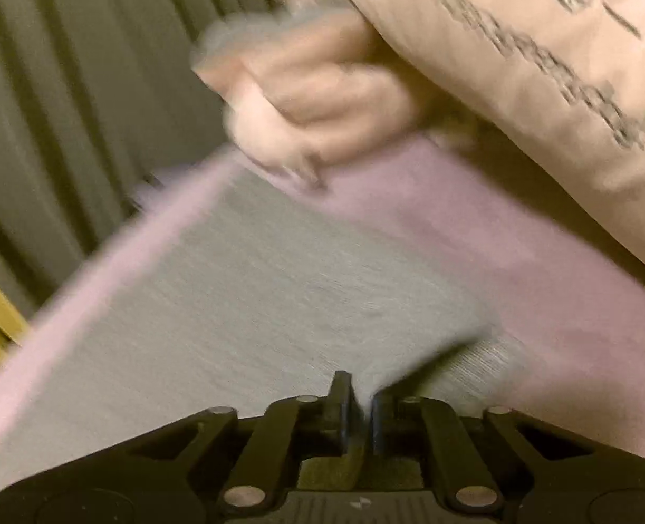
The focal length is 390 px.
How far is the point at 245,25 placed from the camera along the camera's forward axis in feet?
1.36

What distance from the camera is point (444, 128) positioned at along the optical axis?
34.0 centimetres

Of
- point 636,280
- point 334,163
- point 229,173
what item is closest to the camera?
point 636,280

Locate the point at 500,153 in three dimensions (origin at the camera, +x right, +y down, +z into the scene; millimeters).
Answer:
(150, -97, 306)

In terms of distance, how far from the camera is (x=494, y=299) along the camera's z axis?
20.3 cm

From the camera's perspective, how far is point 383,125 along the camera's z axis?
12.84 inches

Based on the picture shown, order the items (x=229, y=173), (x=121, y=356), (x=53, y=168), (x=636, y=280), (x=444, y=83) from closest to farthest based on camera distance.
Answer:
(x=636, y=280)
(x=444, y=83)
(x=121, y=356)
(x=229, y=173)
(x=53, y=168)

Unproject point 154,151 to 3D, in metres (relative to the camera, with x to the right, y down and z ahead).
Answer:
(-0.534, -0.351, 1.129)

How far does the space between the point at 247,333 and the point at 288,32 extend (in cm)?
23.4

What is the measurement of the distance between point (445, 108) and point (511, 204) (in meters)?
0.16

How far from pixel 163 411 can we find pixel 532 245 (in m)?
0.26

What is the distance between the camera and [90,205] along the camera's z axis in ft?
3.43

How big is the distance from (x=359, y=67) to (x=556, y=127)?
0.655ft

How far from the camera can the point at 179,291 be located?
1.041ft

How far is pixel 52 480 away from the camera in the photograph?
51mm

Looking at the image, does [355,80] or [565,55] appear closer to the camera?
[565,55]

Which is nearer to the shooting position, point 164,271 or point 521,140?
point 521,140

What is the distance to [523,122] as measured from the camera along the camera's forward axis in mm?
170

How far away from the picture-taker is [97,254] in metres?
1.10

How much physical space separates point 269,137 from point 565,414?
1.079ft

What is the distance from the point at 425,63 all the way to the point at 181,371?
0.26 meters

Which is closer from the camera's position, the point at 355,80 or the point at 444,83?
the point at 444,83

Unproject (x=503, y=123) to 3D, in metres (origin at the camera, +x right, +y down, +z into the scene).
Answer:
(0.096, -0.077, 0.189)
